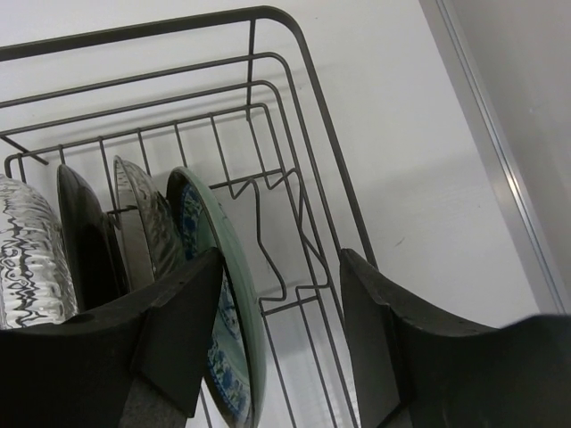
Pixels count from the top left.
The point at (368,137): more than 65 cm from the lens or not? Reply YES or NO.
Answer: NO
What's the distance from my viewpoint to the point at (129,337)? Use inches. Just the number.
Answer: 2.7
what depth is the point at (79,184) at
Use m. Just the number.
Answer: 0.186
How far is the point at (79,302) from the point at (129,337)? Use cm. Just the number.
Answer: 9.9
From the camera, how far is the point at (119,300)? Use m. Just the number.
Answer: 0.090
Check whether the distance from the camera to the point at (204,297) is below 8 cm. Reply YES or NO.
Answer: NO
